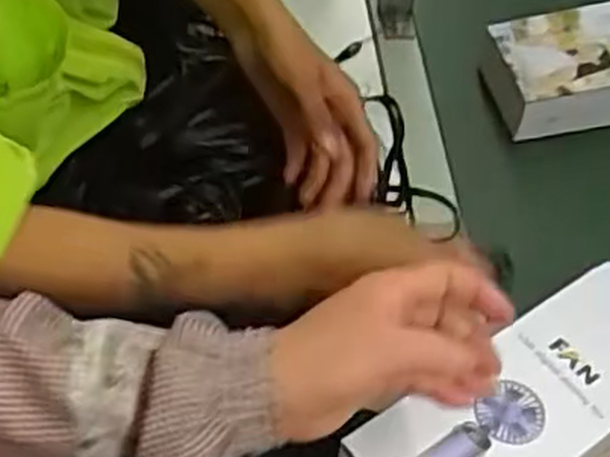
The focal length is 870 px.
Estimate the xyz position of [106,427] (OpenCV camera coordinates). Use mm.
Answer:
(-90, 90, 393)

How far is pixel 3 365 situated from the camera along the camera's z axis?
393 mm

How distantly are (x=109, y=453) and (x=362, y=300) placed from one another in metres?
0.138

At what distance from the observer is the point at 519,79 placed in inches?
29.83

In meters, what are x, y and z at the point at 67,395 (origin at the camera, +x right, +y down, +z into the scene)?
(-0.108, 0.076, 0.394)

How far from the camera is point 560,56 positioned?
78.5cm

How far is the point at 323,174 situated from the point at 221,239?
13.9cm

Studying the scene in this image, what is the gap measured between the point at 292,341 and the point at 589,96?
0.471 m

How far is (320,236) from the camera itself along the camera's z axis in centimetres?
49.9

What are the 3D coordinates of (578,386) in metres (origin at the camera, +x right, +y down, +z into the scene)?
(0.182, 0.105, 0.579)

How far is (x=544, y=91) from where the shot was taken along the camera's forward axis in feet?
2.479

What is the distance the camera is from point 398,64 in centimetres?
85.5

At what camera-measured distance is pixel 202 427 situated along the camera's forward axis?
383mm

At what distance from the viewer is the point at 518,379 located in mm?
583

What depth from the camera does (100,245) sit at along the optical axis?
49.5cm

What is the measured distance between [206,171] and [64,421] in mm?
280

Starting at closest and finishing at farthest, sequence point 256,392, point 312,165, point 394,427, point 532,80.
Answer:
point 256,392
point 394,427
point 312,165
point 532,80

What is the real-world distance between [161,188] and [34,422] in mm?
270

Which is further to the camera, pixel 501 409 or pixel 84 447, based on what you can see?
pixel 501 409

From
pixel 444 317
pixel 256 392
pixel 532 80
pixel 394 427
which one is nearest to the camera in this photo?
pixel 256 392

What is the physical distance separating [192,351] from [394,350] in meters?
0.093

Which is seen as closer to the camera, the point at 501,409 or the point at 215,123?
the point at 501,409

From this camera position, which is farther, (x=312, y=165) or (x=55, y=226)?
(x=312, y=165)
